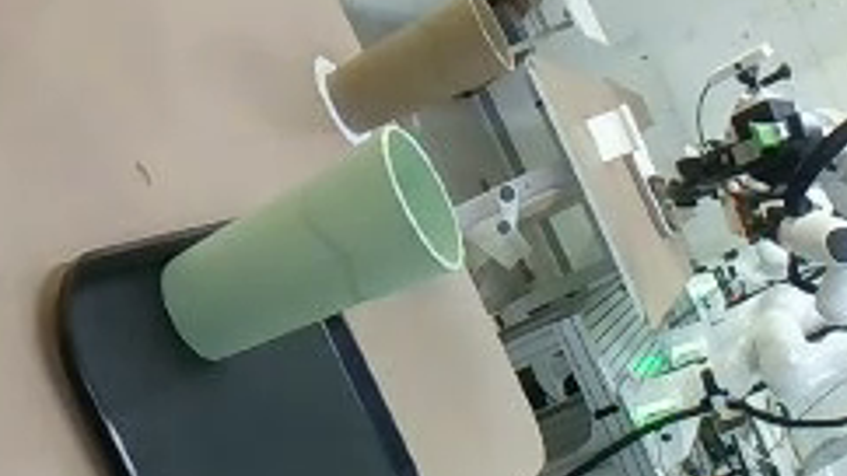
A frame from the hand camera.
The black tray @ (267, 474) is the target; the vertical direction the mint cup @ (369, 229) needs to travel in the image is down.
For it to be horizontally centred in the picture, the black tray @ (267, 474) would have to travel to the right.
